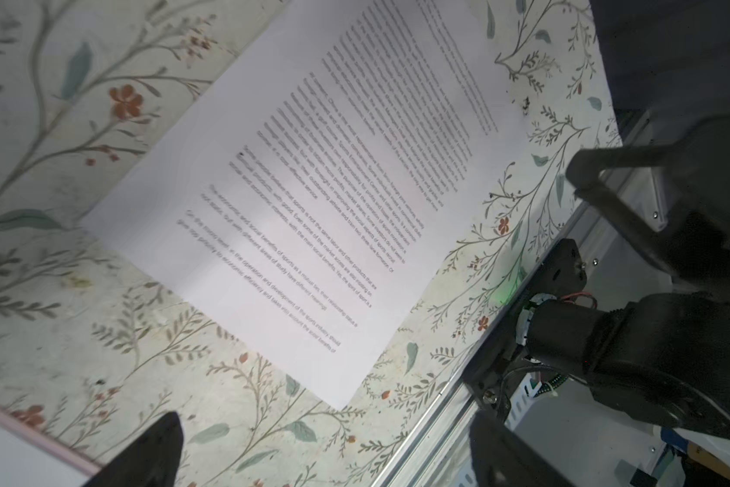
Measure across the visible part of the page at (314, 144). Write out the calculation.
True size ≈ 21.4 cm
Endpoints: (220, 77), (452, 243)
Size in pixels = sqrt((452 - 220)^2 + (243 - 77)^2) = 285 px
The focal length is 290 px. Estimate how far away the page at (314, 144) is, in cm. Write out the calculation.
Distance = focal length * true size / size in pixels = 290 * 21.4 / 285 = 21.8 cm
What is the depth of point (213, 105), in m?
0.170
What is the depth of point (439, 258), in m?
0.258
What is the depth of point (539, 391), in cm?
35.3
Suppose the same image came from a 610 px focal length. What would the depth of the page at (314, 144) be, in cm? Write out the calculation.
Distance = focal length * true size / size in pixels = 610 * 21.4 / 285 = 45.8 cm
